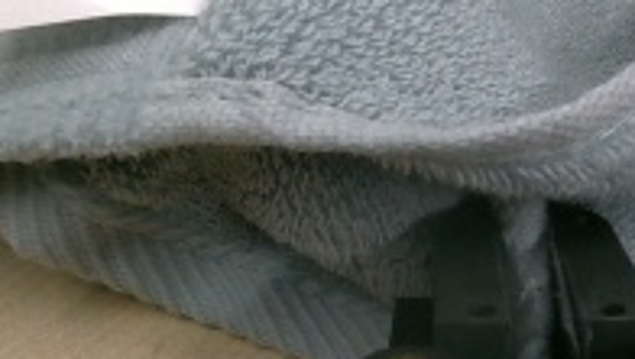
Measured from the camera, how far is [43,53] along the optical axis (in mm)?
104

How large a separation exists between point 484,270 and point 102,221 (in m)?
0.053

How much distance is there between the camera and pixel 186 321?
10.4cm

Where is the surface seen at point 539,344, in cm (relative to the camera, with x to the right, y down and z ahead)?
(2.7, 2.0, 8.2)

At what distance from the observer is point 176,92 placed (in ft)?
0.305

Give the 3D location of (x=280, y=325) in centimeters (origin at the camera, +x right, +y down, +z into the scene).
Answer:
(-0.5, 2.0, 10.0)

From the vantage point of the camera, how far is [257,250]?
104 millimetres

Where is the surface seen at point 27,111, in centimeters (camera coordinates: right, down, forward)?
(-3.6, -0.8, 9.8)

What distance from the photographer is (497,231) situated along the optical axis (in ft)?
0.298

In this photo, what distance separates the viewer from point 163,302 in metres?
0.103

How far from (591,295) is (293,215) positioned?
42mm

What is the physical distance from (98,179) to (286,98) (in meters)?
0.030

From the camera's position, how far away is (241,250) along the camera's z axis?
0.342 ft

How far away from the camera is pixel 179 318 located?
0.105m

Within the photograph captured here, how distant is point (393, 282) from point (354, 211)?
11 millimetres

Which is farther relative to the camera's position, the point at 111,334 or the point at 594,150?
the point at 111,334

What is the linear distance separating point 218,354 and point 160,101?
0.037 meters

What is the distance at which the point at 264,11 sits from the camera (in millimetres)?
97

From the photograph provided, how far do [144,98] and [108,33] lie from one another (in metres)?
0.015

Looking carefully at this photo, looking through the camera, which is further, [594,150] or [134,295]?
[134,295]

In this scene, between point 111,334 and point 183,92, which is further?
point 111,334
